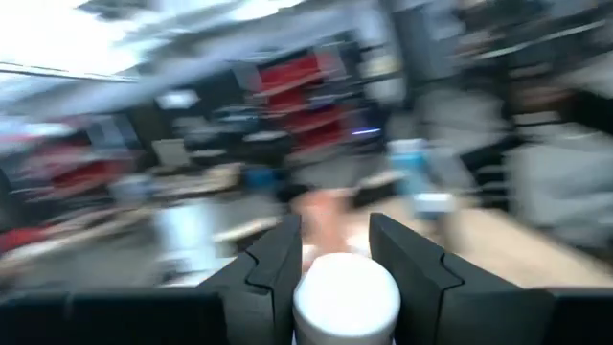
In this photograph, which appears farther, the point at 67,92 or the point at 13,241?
the point at 67,92

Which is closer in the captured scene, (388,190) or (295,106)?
(388,190)

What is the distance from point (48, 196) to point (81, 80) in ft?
5.392

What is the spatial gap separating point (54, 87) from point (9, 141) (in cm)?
87.7

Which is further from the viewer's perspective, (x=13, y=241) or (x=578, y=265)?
(x=13, y=241)

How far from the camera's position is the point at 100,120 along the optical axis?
13.842 feet

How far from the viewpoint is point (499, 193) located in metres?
0.783

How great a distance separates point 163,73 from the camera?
4.368m

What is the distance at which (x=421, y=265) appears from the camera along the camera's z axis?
6.7 centimetres

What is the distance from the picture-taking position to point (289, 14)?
4383 mm

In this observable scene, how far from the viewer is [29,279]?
8.571 ft

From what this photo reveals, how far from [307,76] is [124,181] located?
106.67 inches

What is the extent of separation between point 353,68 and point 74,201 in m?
4.166

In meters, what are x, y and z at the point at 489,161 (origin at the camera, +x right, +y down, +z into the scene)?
(0.461, -0.035, 0.785)

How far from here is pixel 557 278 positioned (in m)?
0.384

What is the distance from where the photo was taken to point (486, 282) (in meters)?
0.059

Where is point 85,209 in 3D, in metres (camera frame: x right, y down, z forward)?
(-1.579, 0.241, 2.170)

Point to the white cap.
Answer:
(345, 302)
